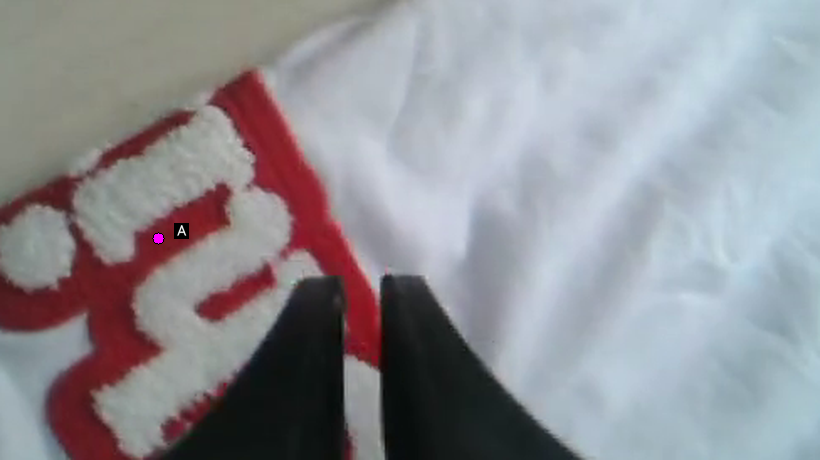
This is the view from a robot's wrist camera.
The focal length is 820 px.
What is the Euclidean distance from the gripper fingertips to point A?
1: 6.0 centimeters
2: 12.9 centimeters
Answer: 2
